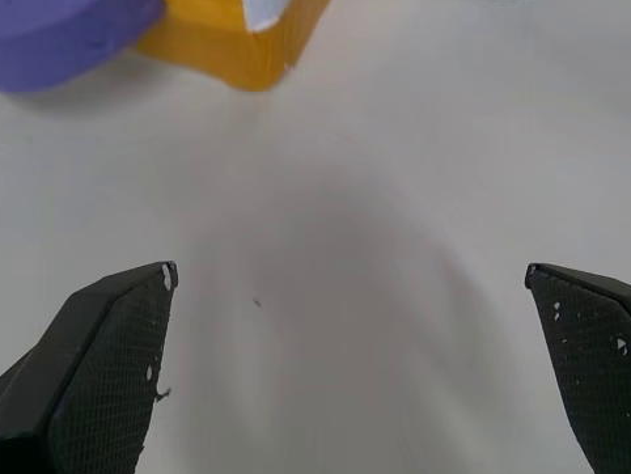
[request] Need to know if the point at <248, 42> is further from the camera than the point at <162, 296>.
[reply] Yes
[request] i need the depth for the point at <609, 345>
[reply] 77mm
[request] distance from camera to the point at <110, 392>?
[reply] 70mm
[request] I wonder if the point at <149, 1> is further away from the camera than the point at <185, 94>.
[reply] No
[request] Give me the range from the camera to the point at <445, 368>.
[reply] 166mm
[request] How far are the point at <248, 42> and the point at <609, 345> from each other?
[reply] 166mm
